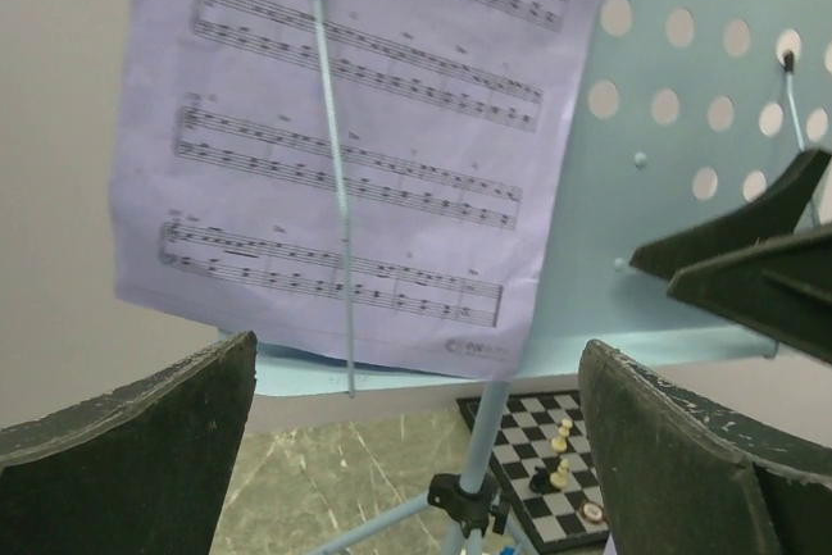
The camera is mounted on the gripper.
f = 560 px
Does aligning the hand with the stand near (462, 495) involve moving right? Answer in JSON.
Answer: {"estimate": true}
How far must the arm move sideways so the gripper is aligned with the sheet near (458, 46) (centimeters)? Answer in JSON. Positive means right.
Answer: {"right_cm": 1.3}
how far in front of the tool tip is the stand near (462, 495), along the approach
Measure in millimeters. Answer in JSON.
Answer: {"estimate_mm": 73}
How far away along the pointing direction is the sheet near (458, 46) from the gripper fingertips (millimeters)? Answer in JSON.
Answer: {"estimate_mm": 176}
